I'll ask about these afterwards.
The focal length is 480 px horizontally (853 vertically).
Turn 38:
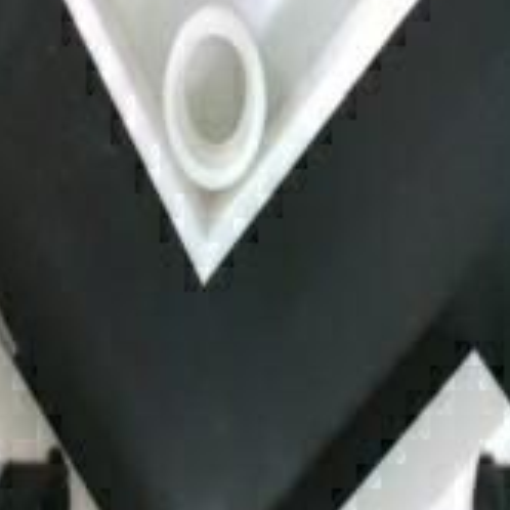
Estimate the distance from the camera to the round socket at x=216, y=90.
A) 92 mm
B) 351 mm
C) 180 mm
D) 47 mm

C

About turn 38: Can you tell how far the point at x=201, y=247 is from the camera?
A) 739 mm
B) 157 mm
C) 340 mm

B

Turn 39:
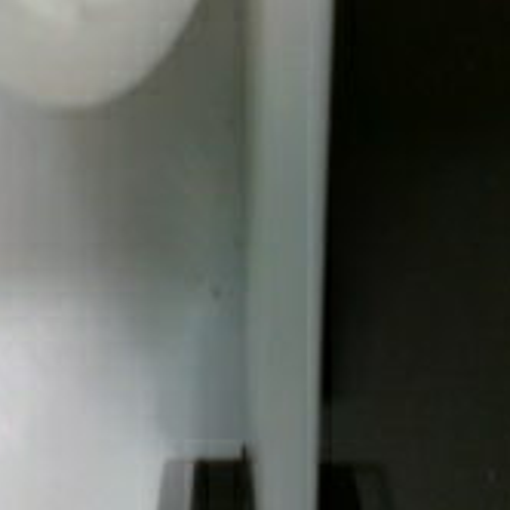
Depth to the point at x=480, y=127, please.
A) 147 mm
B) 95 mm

B

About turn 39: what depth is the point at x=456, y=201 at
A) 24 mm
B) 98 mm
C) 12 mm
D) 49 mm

B

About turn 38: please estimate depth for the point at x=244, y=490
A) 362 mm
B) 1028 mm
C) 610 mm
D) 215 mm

D

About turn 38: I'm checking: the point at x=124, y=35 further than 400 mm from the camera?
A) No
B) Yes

A

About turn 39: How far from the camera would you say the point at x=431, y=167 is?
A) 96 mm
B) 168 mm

A

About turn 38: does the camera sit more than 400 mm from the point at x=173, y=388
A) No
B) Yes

A

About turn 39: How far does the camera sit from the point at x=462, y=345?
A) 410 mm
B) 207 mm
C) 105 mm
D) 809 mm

C

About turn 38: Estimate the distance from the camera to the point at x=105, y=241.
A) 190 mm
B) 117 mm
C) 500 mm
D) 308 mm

A

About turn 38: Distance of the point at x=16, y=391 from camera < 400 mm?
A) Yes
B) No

A

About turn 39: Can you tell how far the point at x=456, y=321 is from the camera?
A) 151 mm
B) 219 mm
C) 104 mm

C

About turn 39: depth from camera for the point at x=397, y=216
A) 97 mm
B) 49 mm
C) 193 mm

A

